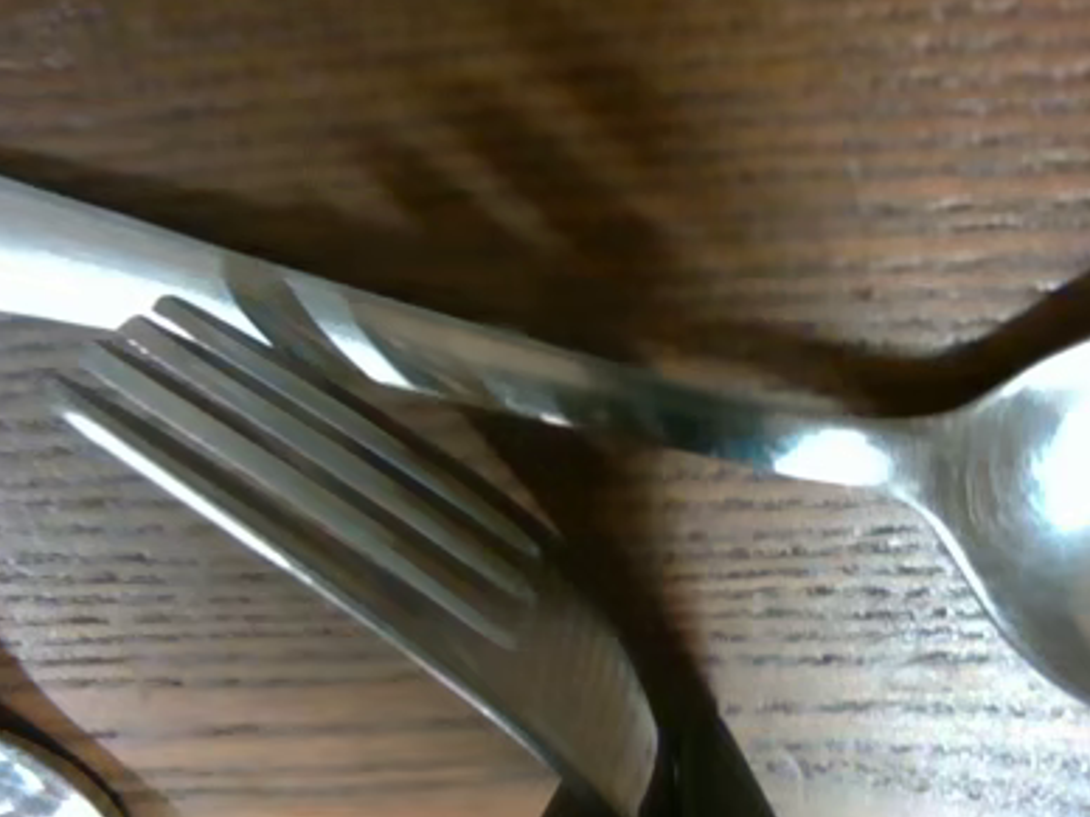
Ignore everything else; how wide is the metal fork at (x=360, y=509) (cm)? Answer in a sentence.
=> My estimate is 1.6cm.
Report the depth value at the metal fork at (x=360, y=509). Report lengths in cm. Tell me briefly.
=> Roughly 7.9cm from the viewpoint.
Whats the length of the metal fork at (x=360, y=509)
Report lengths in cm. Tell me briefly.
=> Roughly 6.1cm.
